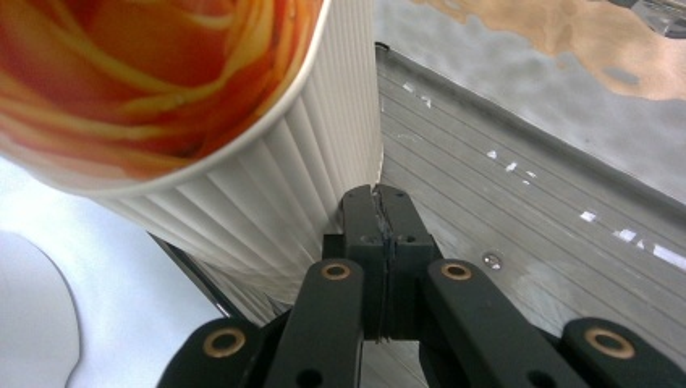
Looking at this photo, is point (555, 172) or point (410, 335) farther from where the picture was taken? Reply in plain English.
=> Between point (555, 172) and point (410, 335), the object deeper in the scene is point (555, 172).
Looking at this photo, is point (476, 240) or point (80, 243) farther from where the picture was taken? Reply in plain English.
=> Between point (476, 240) and point (80, 243), the object deeper in the scene is point (80, 243).
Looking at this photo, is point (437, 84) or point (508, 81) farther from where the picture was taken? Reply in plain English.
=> Between point (437, 84) and point (508, 81), the object deeper in the scene is point (437, 84).
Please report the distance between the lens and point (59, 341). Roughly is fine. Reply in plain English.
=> Relative to the camera, point (59, 341) sits at a depth of 16 cm.
